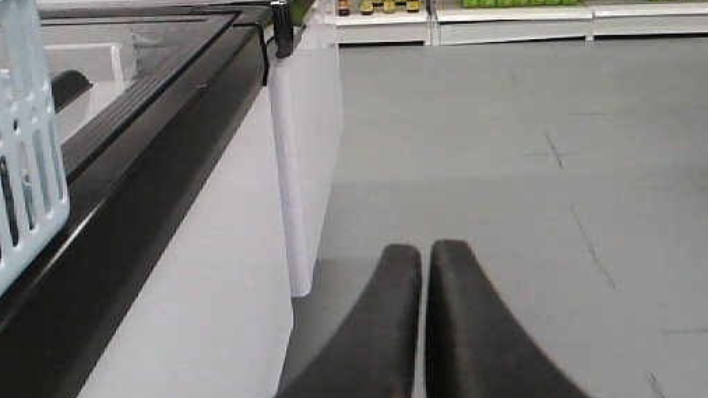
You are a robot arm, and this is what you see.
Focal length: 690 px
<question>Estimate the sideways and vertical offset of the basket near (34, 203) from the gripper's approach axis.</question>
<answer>left 19.3 centimeters / down 9.6 centimeters</answer>
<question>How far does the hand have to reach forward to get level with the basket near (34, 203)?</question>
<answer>roughly 20.9 centimeters</answer>
